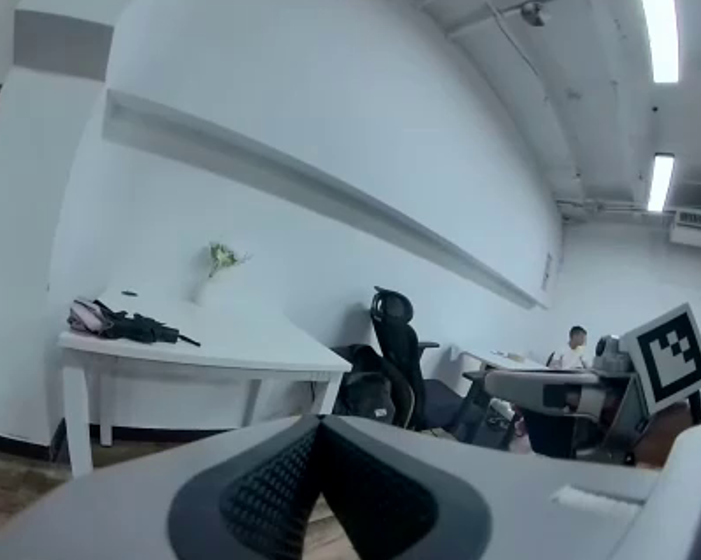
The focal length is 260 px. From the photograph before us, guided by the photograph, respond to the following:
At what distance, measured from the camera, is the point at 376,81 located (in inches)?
50.83

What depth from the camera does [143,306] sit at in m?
0.739

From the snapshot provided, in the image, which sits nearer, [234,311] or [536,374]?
[536,374]

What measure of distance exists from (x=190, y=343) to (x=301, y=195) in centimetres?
91.5

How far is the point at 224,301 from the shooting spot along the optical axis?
1112 mm

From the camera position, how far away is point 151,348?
0.488 metres

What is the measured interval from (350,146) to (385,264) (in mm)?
758

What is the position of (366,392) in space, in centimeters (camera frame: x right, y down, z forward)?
(8.3, 53.8, 121.6)

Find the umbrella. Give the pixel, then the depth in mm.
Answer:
(127, 323), 470 mm

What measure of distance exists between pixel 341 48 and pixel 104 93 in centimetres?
111.8

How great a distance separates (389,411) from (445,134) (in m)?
1.803

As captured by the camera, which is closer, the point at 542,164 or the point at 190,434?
the point at 190,434

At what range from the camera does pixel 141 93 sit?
2.142 ft

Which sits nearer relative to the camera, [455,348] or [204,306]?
[204,306]

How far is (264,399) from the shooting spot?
4.163ft

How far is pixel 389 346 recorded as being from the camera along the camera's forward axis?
4.825 feet

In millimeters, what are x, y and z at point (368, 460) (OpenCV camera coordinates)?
(7, 59, 77)

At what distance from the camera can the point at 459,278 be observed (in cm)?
228.8
